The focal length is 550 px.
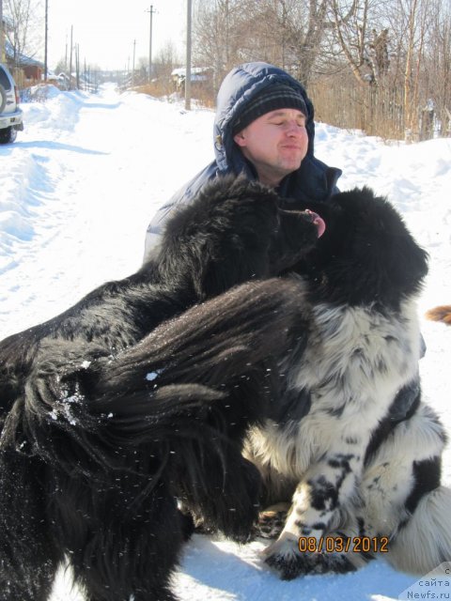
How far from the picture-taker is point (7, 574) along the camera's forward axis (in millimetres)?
1350

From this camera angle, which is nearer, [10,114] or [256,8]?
[10,114]

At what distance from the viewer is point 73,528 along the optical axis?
135cm

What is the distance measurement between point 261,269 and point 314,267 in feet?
0.96

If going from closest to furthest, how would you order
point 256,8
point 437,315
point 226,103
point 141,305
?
point 141,305, point 226,103, point 437,315, point 256,8

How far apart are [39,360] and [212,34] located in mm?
22448

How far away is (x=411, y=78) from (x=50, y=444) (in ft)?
36.6

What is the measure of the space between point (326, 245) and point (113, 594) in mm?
1393

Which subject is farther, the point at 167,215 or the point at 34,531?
the point at 167,215

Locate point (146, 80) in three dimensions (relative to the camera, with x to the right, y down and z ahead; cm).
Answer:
(-862, -2392, 5981)

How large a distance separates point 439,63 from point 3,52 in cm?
1577

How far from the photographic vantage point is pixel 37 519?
1345mm

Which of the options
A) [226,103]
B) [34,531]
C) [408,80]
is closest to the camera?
[34,531]

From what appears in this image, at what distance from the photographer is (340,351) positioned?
6.44 ft

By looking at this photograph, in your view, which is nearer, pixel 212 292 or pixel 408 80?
pixel 212 292

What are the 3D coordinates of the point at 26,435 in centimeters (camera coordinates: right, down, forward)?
(-48, 33, 133)

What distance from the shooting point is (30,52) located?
30.4 meters

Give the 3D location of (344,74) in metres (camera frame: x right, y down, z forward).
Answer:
(3.00, -5.69, 13.88)

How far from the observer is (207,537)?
2.07 m

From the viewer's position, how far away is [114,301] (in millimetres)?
1763

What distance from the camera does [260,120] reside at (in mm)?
2469

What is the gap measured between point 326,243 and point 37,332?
1127 mm

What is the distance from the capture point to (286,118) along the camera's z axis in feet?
8.11
